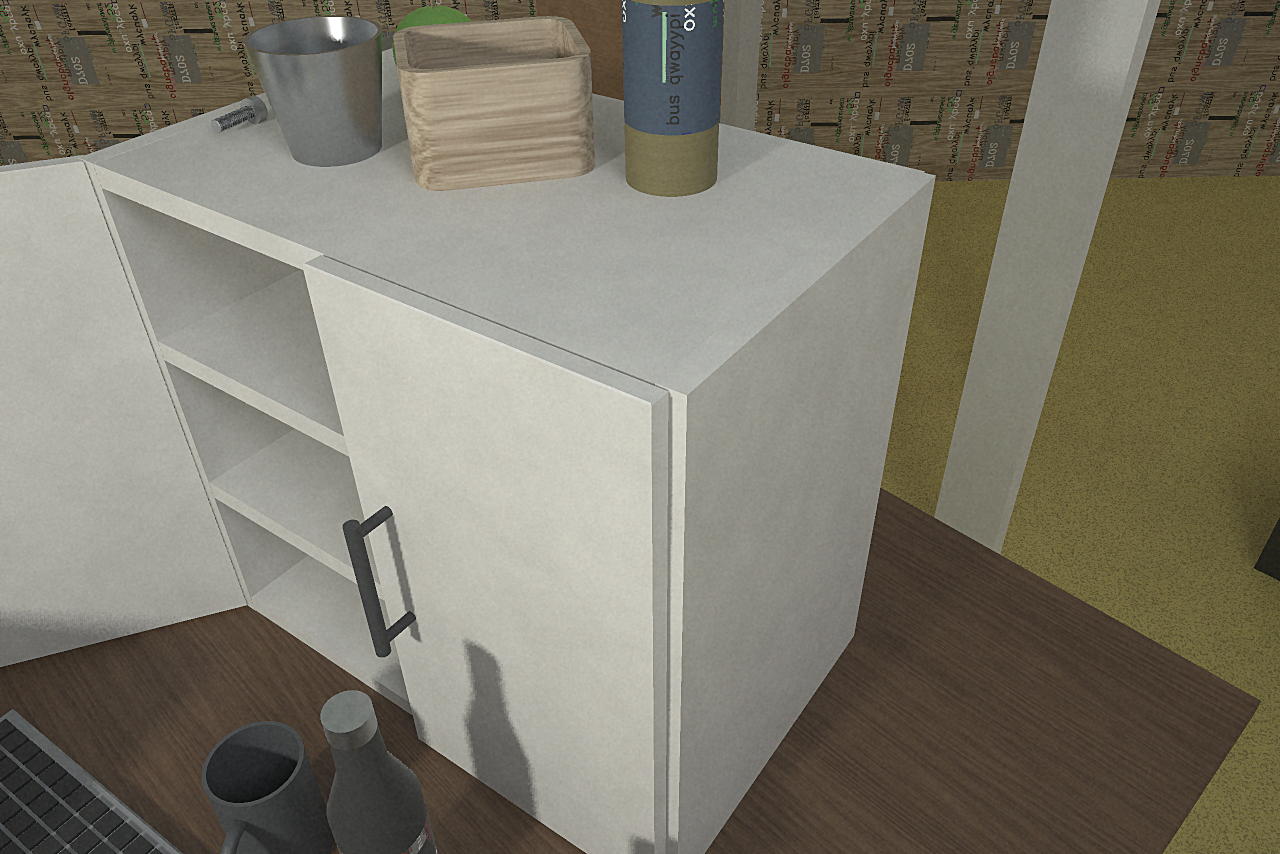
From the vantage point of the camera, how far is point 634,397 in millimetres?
457

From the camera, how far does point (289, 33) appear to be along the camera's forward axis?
678 millimetres

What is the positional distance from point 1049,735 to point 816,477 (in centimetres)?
36.3

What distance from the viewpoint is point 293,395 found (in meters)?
0.710

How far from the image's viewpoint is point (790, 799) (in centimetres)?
79.0

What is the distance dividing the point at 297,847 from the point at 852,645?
1.623 ft

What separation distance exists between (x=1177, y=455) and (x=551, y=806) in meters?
1.804

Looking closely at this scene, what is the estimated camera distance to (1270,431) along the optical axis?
84.30 inches

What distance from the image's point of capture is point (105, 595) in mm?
896

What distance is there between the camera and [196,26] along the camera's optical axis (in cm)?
287.7

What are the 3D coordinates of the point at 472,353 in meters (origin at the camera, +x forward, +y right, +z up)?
(0.512, -0.086, 0.038)

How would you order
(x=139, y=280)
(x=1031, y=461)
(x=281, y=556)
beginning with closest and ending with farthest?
(x=139, y=280), (x=281, y=556), (x=1031, y=461)

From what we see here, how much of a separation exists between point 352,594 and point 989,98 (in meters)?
2.737

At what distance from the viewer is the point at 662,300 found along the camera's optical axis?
0.526 m

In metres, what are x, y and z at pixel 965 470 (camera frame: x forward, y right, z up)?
(1.634, 0.535, -0.072)

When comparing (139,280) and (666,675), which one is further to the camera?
(139,280)

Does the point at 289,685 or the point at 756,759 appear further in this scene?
the point at 289,685
